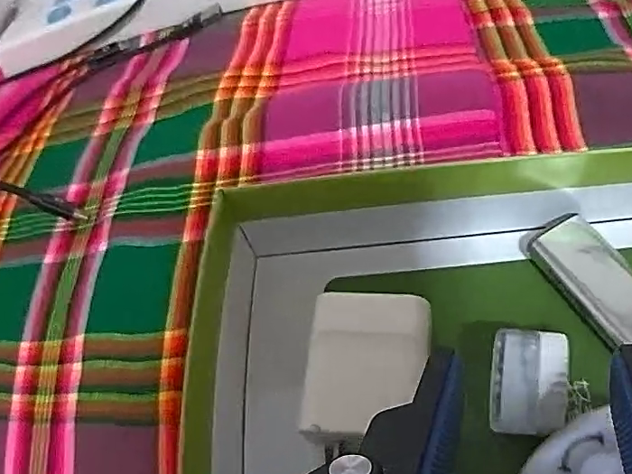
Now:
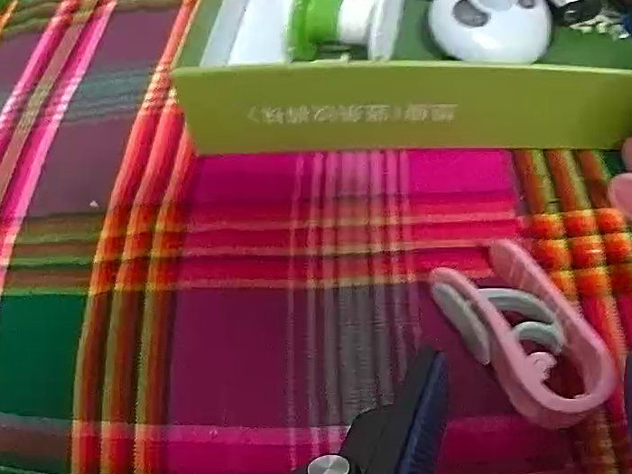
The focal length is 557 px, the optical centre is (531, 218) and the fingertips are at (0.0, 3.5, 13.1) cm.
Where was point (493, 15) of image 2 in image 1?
out of view
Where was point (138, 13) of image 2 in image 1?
[106, 426]
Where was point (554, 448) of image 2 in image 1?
out of view
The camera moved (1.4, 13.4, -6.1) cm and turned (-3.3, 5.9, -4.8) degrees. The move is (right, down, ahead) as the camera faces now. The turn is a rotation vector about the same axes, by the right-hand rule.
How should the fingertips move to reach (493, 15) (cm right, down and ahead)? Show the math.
Same point in image 1: out of view, so can't triangulate
Estimated depth ≈ 18.2 cm
Right of the camera ≈ -1.3 cm
Down from the camera ≈ -7.0 cm
From the fingertips = (right, down, depth) − fingertips = (-1.3, -7.0, 18.2) − (0.0, 3.5, 13.1) = (-1.3, -10.5, 5.1) cm
Between the fingers? no
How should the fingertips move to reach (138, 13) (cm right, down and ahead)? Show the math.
Same point in image 1: (106, 426)
Lens distortion: too large to triangulate
Estimated depth ≈ 18.0 cm
Right of the camera ≈ -16.6 cm
Down from the camera ≈ -8.7 cm
From the fingertips = (right, down, depth) − fingertips = (-16.6, -8.7, 18.0) − (0.0, 3.5, 13.1) = (-16.6, -12.2, 4.9) cm
Between the fingers? no
